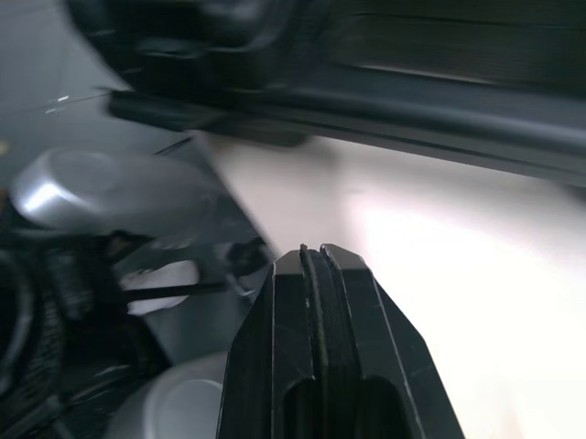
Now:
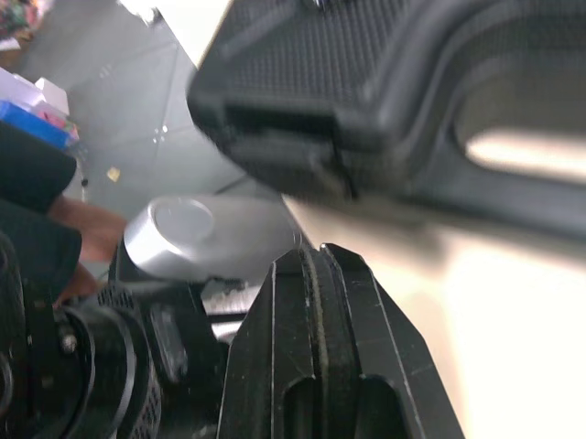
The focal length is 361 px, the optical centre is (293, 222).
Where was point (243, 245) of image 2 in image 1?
[151, 200]
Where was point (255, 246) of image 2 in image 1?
[165, 202]
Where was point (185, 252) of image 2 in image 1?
[86, 204]
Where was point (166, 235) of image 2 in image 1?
[65, 184]
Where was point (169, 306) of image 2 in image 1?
[68, 250]
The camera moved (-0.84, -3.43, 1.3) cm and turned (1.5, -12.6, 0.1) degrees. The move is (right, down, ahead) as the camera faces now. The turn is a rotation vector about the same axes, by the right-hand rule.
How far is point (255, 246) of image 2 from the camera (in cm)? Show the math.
Match in image 1: (165, 202)
Lens distortion: small
Corrected for the turn = (165, 202) rotated by (-1.5, 12.6, -0.1) degrees = (249, 212)
Disparity in y = 212 - 246 = -34 px
Pixels from centre = 212 - 222 = -10 px
Depth = (focal length * move down - pixels from centre * move ahead) / disparity = (361 * (-3.43) - (-10) * 1.3) / (-34) = (-1238.23 - (-13)) / (-34) = -1225.23 / (-34) = 36.0 cm
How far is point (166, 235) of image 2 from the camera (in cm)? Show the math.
Match in image 1: (65, 184)
Lens distortion: small
Corrected for the turn = (65, 184) rotated by (-1.5, 12.6, -0.1) degrees = (164, 197)
Disparity in y = 197 - 235 = -38 px
Pixels from centre = 197 - 222 = -25 px
Depth = (focal length * move down - pixels from centre * move ahead) / disparity = (361 * (-3.43) - (-25) * 1.3) / (-38) = (-1238.23 - (-32.5)) / (-38) = -1205.73 / (-38) = 31.7 cm
